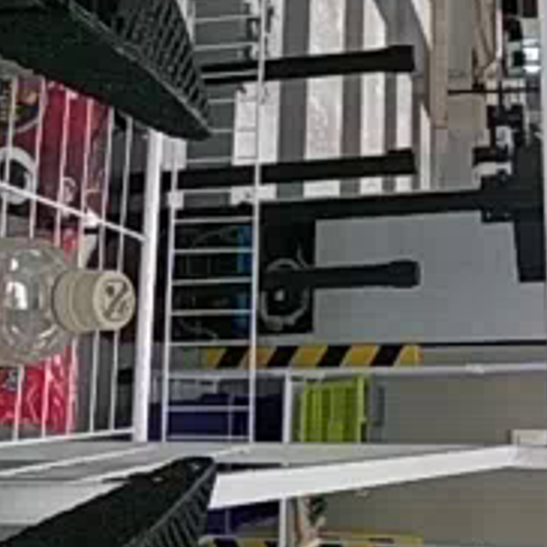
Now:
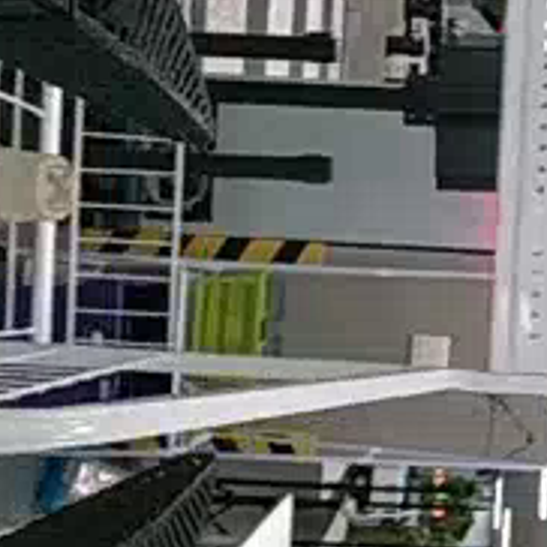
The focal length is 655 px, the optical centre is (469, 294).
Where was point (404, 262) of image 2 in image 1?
[498, 357]
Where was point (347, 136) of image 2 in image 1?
[431, 240]
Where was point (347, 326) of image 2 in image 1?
[446, 424]
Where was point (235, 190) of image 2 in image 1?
[334, 301]
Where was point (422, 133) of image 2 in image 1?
[501, 230]
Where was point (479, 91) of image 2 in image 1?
out of view
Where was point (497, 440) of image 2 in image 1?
out of view
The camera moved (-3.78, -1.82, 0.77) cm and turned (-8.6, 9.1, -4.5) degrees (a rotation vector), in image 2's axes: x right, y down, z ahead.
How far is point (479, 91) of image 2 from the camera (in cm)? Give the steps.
Same point in image 1: out of view, so can't triangulate
Depth ~ 138.9 cm
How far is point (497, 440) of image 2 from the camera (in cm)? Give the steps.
Same point in image 1: out of view, so can't triangulate
Depth ~ 205.2 cm
